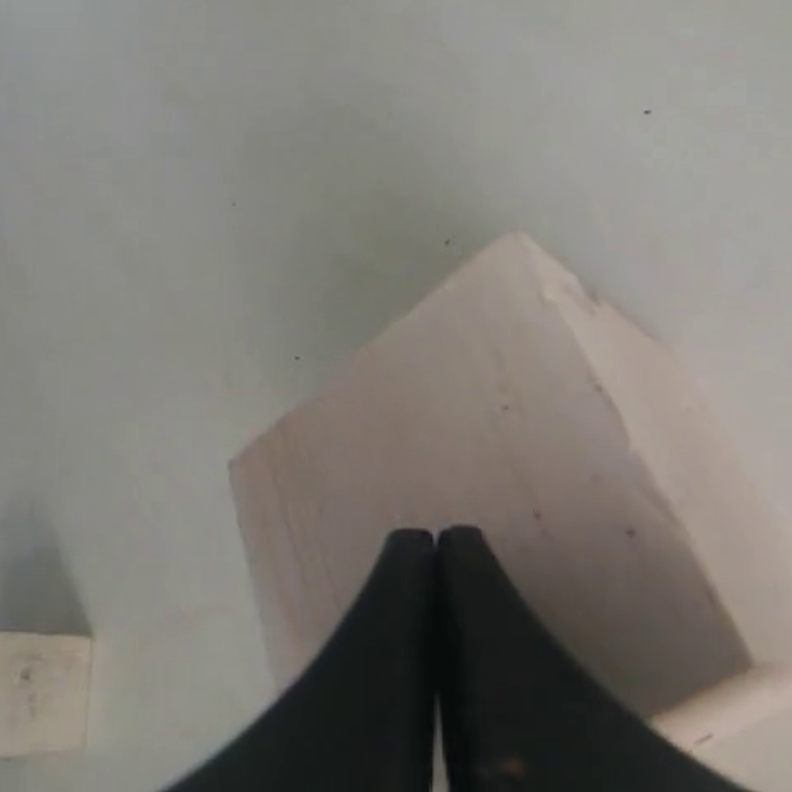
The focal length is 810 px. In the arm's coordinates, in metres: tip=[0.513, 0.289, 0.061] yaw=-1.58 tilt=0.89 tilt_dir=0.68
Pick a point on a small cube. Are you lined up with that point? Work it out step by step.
Small cube: at (9, 695)
Where the gripper would land if it went straight down: (667, 601)
Gap right in the image ≈ -0.225 m
Gap up in the image ≈ -0.033 m
Image right, in the arm's axes = (cos(yaw), sin(yaw)) = (cos(-1.58), sin(-1.58)) = (-0.009, -1.000)
Image up, in the arm's axes = (-sin(yaw), cos(yaw)) = (1.000, -0.009)
Move = gap right × image right + gap up × image up = -0.225 × (-0.009, -1.000) + (-0.033) × (1.000, -0.009) = (-0.031, 0.225) m
Target = tip + move = (0.513, 0.289) + (-0.031, 0.225) = (0.482, 0.514) m
Length of the move = √((-0.031)² + 0.225²) = 0.227 m
Lined up (within 0.02 m)? 0.227 ≥ 0.02, so no
